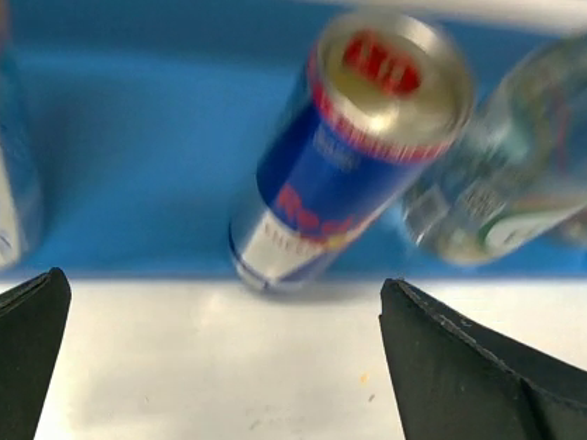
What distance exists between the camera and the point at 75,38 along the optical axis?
29.8cm

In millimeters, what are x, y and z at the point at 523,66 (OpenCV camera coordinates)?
(94, -63, 235)

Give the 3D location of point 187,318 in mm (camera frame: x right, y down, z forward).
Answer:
(-51, 47, 260)

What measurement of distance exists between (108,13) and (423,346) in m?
0.28

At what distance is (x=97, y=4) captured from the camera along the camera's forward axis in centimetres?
31.5

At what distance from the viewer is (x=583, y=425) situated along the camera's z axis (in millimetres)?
64

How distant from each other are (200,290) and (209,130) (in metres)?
0.09

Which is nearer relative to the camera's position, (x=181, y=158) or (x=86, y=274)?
(x=86, y=274)

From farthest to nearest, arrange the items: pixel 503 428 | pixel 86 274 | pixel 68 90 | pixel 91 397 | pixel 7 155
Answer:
pixel 68 90
pixel 86 274
pixel 91 397
pixel 7 155
pixel 503 428

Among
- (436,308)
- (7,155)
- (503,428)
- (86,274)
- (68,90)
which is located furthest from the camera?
(68,90)

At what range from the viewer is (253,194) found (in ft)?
0.73

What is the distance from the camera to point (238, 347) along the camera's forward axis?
0.858 feet

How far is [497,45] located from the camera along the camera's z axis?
0.41 meters

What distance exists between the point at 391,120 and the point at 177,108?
0.549 feet

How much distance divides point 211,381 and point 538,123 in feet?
0.58

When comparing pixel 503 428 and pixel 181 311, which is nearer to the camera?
pixel 503 428

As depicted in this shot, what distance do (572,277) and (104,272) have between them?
268 millimetres

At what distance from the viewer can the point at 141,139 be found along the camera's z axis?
28.3cm

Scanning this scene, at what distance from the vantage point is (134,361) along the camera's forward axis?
243mm

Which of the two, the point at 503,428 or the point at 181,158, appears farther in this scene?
the point at 181,158

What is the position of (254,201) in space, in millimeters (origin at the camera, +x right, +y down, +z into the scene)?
(-16, -7, 222)

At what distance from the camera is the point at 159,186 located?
0.900 feet

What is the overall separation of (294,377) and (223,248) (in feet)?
0.23
